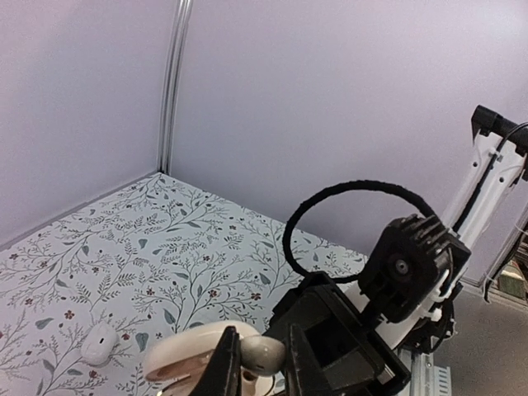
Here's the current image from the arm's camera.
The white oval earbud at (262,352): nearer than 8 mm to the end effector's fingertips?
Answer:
no
